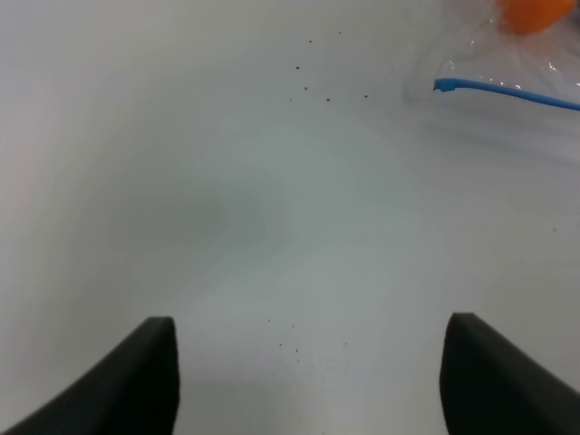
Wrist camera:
distance camera to the spot at <514, 205> (metres) = 0.38
camera depth of the spot at <374, 190> (metres) = 0.38
the spot at <506, 289> / the spot at <438, 412> distance (metres) = 0.09
the spot at <374, 190> ↔ the spot at <514, 205> distance (metres) = 0.09
the spot at <301, 201> camera distance (metres) = 0.38
